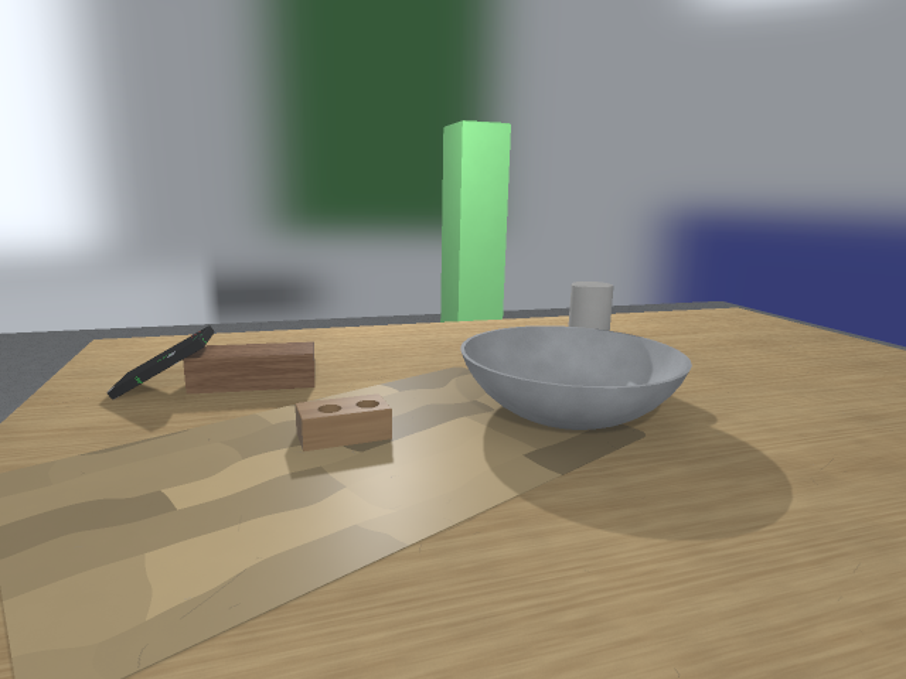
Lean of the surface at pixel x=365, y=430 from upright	0 deg
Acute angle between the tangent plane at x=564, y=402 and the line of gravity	30 deg
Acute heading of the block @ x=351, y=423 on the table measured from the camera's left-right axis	22 deg
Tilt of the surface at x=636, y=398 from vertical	26 deg
